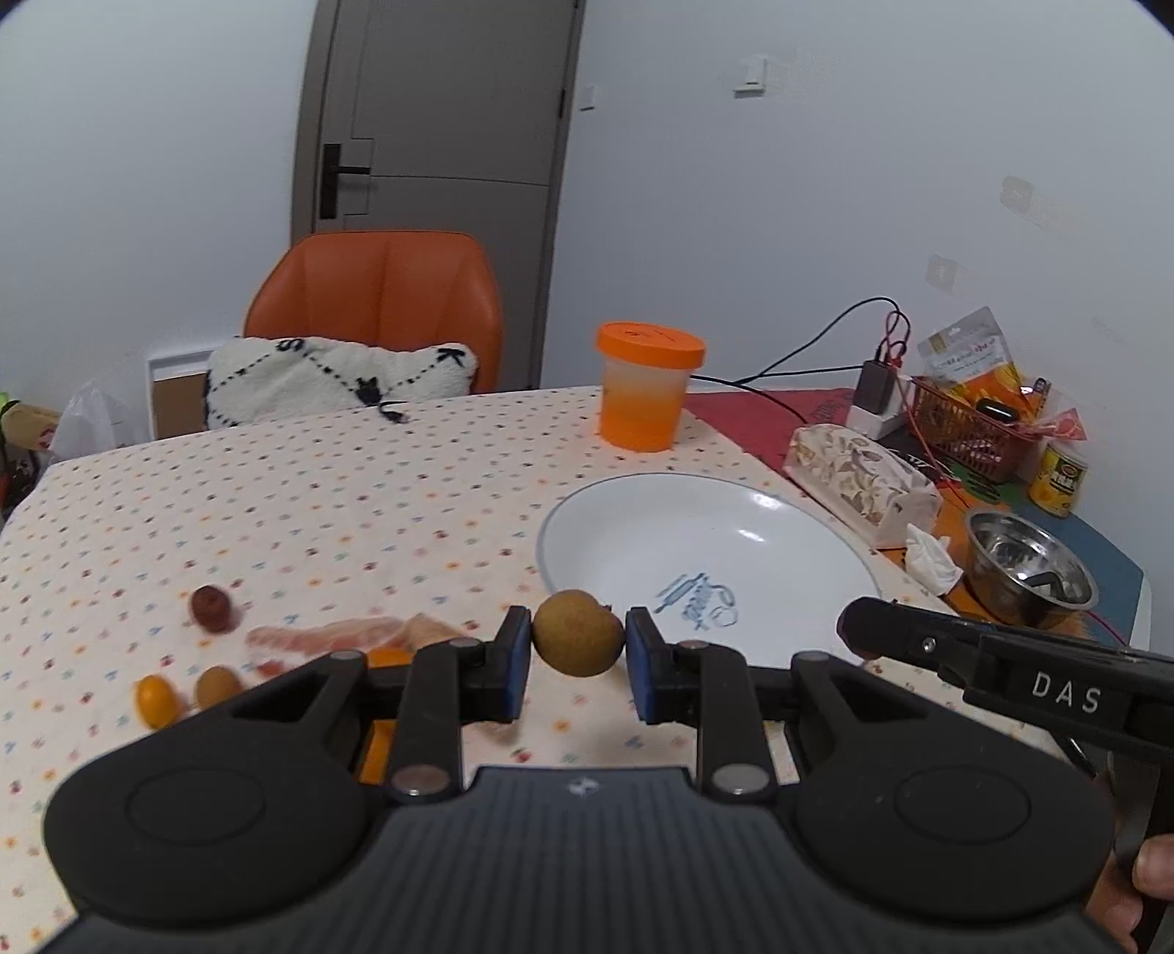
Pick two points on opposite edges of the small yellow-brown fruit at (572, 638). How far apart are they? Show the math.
Physical span ≈ 2.2 cm
Opposite edges: (551, 666), (600, 605)
Span in pixels = √((600 − 551)² + (666 − 605)²) = 78 px
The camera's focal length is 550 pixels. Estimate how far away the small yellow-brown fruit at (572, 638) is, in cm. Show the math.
Depth = focal length × physical span ÷ span in pixels = 550 × 2.2 ÷ 78 = 15.5 cm
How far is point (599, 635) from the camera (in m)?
0.146
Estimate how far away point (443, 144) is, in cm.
139.5
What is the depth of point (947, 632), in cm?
11.7
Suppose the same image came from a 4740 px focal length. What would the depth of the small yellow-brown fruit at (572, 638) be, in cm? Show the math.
Depth = focal length × physical span ÷ span in pixels = 4740 × 2.2 ÷ 78 = 133.7 cm
